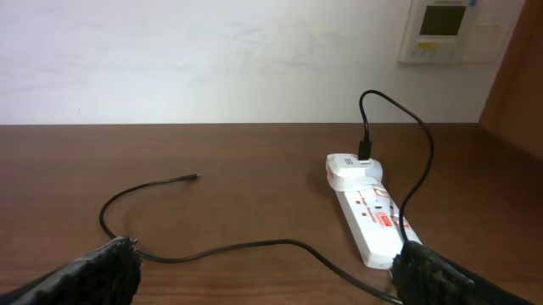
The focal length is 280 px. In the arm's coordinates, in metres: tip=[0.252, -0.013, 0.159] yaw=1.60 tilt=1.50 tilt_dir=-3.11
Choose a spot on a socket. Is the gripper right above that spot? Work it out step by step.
Socket: pixel (371, 210)
Going straight down, the gripper lands: below the image
Offset right in the image ≈ 0.124 m
Offset up in the image ≈ 0.191 m
Image right, in the arm's axes = (cos(yaw), sin(yaw)) = (cos(1.60), sin(1.60)) = (-0.029, 1.000)
Image up, in the arm's axes = (-sin(yaw), cos(yaw)) = (-1.000, -0.029)
Move = offset right × image right + offset up × image up = 0.124 × (-0.029, 1.000) + 0.191 × (-1.000, -0.029) = (-0.195, 0.118) m
Target = tip + move = (0.252, -0.013) + (-0.195, 0.118) = (0.057, 0.105) m
Length of the move = √((-0.195)² + 0.118²) = 0.228 m
Lined up (within 0.02 m)? 0.228 ≥ 0.02, so no
